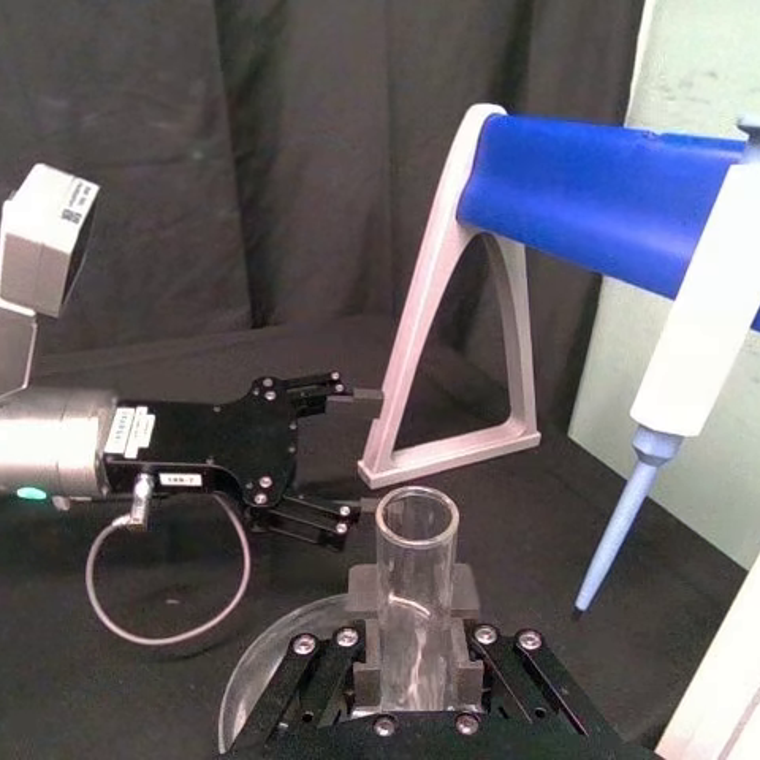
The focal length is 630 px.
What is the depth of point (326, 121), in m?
0.698
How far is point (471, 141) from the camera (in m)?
0.397
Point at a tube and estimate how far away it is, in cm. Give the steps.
Location: (415, 518)
Opposite edges: (379, 598), (452, 598)
Size in the image = 452 − 379 = 73 px
True size ≈ 1.6 cm
Depth = focal length × true size ÷ size in the image = 630 × 1.6 ÷ 73 = 13.8 cm
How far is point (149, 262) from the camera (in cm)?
70.1
